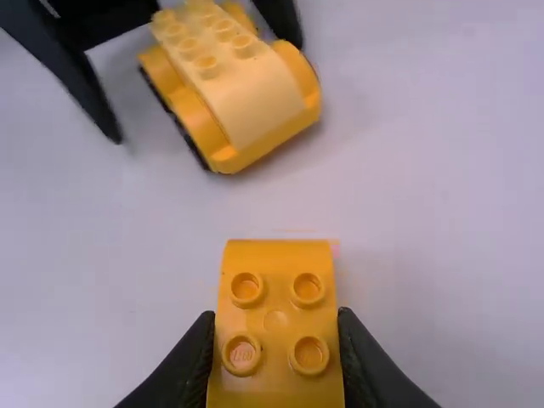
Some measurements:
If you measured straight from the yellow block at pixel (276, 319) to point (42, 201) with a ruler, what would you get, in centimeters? I get 15.3 cm.
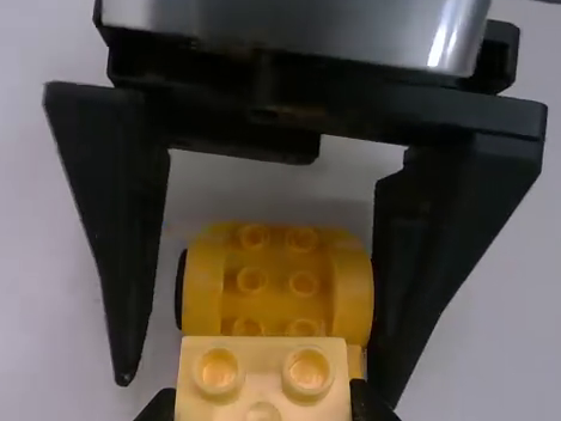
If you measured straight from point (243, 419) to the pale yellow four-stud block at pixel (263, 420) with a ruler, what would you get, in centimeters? I get 0.4 cm.
